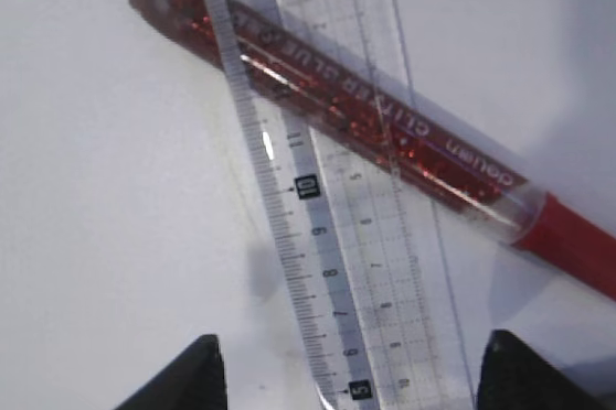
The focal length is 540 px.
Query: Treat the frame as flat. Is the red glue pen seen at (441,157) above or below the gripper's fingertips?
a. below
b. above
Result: b. above
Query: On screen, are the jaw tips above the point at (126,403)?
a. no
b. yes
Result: b. yes
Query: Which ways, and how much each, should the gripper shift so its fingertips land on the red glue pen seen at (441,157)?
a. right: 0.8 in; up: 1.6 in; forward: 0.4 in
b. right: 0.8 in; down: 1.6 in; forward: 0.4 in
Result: a. right: 0.8 in; up: 1.6 in; forward: 0.4 in
